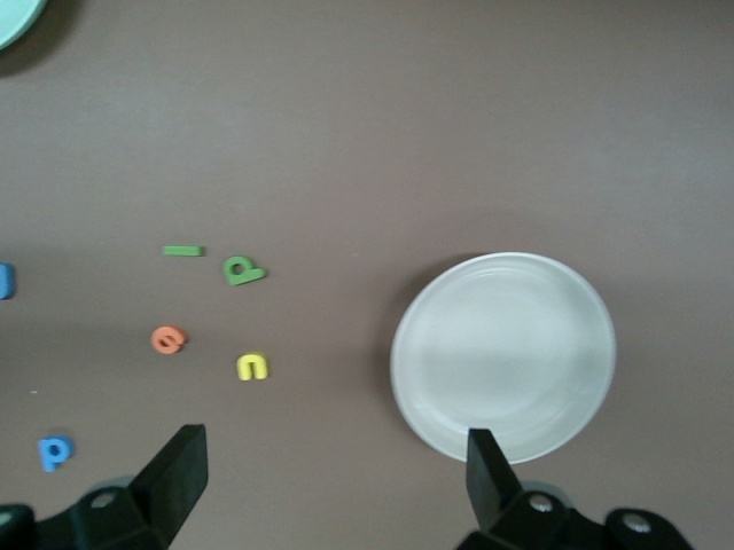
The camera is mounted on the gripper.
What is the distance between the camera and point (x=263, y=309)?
Approximately 40.2 cm.
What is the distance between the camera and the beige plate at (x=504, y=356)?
Approximately 40.9 cm.
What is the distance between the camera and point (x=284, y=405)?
Approximately 41.9 cm.
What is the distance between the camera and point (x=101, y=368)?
Approximately 40.8 cm.
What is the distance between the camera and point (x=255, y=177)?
Approximately 38.1 cm.
